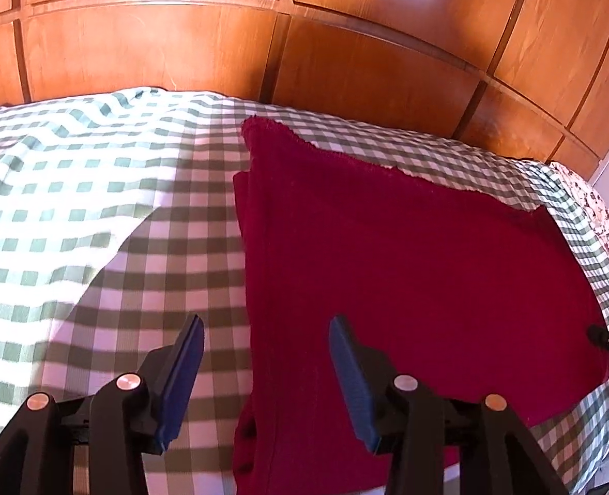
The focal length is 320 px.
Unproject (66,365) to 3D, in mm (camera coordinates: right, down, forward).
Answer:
(-132, 68, 134)

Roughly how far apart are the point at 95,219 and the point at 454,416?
0.803 ft

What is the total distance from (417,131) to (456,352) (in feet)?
1.50

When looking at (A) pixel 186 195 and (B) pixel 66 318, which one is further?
(A) pixel 186 195

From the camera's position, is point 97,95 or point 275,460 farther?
point 97,95

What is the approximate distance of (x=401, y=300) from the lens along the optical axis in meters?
0.22

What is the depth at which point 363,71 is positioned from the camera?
436mm

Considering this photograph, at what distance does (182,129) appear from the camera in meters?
0.30

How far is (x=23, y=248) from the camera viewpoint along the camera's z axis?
0.540ft

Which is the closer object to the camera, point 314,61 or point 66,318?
point 66,318

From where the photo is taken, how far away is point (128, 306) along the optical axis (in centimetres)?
17.2

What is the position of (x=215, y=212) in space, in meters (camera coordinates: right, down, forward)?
(-0.069, -0.027, 0.239)

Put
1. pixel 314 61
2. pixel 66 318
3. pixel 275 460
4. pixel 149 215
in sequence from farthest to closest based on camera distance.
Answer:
pixel 314 61 → pixel 149 215 → pixel 66 318 → pixel 275 460

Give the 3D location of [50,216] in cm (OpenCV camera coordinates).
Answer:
(-19.4, -2.5, 18.8)

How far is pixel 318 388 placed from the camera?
0.522ft

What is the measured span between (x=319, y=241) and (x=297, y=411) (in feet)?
0.39

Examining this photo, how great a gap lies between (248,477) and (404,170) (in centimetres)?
33.9

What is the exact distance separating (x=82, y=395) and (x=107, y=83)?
42.0cm

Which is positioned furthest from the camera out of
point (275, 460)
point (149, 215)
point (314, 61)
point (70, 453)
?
point (314, 61)

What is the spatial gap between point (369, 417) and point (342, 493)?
0.10 metres

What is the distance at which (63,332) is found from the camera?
144 mm

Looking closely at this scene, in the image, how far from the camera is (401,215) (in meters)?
0.28

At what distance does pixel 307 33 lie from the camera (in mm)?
375
